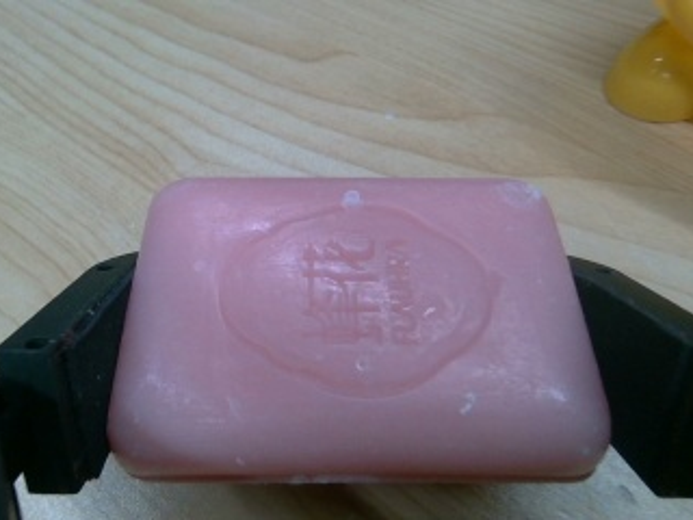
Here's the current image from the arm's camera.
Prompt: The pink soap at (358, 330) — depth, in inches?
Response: 2.8 in

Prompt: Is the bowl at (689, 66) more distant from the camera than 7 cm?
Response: yes

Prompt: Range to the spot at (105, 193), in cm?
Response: 13.3 cm

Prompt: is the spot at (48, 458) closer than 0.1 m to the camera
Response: yes

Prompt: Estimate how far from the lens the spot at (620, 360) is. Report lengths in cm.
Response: 7.7 cm

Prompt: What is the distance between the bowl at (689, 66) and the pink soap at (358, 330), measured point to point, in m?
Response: 0.139 m

